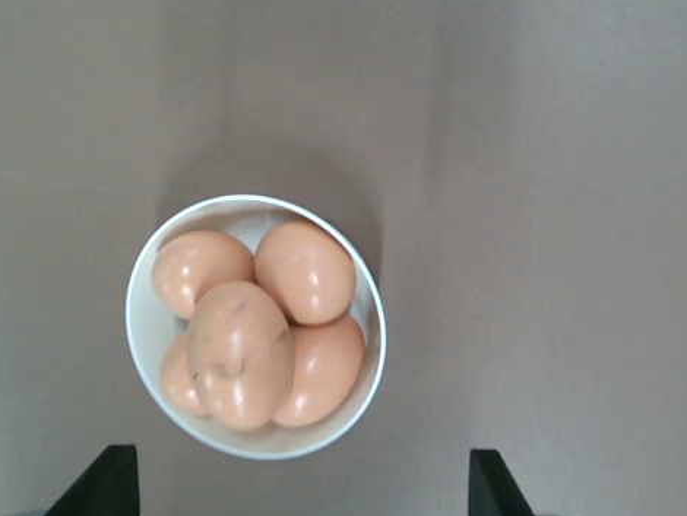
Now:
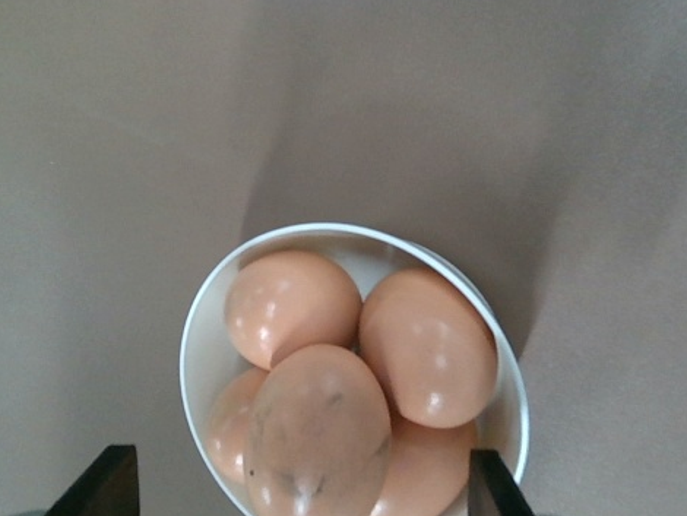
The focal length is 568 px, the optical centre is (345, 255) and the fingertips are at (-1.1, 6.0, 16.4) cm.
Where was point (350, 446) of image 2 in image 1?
[258, 335]
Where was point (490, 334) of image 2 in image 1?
[345, 250]
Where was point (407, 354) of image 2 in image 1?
[289, 277]
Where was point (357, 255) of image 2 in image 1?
[244, 225]
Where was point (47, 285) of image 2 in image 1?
out of view
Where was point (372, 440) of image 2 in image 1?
[273, 330]
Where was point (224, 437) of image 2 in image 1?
[176, 380]
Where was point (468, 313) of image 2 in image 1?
[328, 240]
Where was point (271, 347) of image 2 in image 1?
[192, 297]
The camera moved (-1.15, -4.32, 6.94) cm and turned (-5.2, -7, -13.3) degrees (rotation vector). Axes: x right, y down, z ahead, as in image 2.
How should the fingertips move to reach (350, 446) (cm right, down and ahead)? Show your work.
Same point in image 1: (258, 335)
Lens distortion: small
Corrected for the turn = (258, 335) rotated by (5.2, 7, 13.3) degrees = (318, 269)
Parallax in y = 269 - 446 = -177 px
Pixels from centre = 269 - 255 = 14 px
Depth = (focal length · move down - pixels from centre · move ahead) / parallax = (568 · (-4.32) - 14 · 6.94) / (-177) = (-2453.76 - 97.16) / (-177) = -2550.92 / (-177) = 14.4 cm
Right of the camera = (x - centre x) · depth / focal length = (350 - 345) · 14.4 / 568 = 0.1 cm
Down from the camera = (y - centre y) · depth / focal length = (446 - 255) · 14.4 / 568 = 4.8 cm
Offset = (right, down, depth) - fingertips = (0.1, 4.8, 14.4) - (-1.1, 6.0, 16.4) = (1.2, -1.2, -2.0) cm
Between the fingers? maybe
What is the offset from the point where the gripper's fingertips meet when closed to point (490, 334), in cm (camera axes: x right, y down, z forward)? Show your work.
Same point in image 1: (345, 250)
Lens distortion: small
Corrected for the turn = (345, 250) rotated by (5.2, 7, 13.3) degrees = (422, 207)
Parallax in y = 207 - 334 = -127 px
Pixels from centre = 207 - 255 = -48 px
Depth = (focal length · move down - pixels from centre · move ahead) / parallax = (568 · (-4.32) - (-48) · 6.94) / (-127) = (-2453.76 - (-333.12)) / (-127) = -2120.64 / (-127) = 16.7 cm
Right of the camera = (x - centre x) · depth / focal length = (490 - 345) · 16.7 / 568 = 4.3 cm
Down from the camera = (y - centre y) · depth / focal length = (334 - 255) · 16.7 / 568 = 2.3 cm
Offset = (right, down, depth) - fingertips = (4.3, 2.3, 16.7) - (-1.1, 6.0, 16.4) = (5.4, -3.7, 0.3) cm
Between the fingers? no
